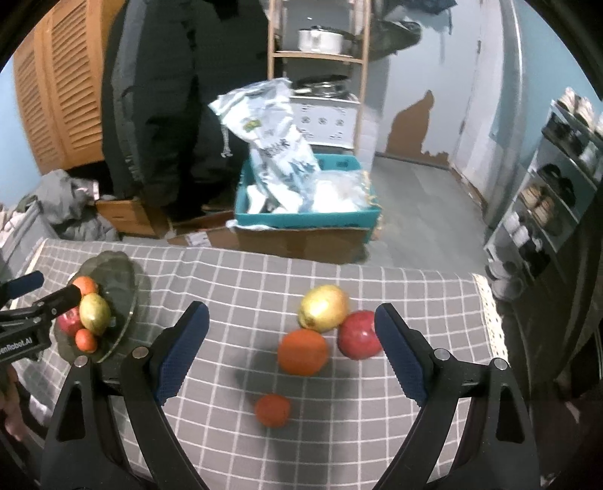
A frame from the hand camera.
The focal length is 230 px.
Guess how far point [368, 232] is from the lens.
It's roughly 586 millimetres from the lens.
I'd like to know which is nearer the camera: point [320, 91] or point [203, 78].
Point [203, 78] is closer to the camera.
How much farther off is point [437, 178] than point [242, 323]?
Roughly 1047 millimetres farther from the camera.
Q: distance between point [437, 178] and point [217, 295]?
Approximately 1647 millimetres.
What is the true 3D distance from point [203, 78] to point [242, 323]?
Roughly 568 millimetres.
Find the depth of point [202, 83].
Looks like 454 millimetres.
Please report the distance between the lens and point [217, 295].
It's 359 millimetres away.
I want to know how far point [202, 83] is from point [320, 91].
Around 419 millimetres.
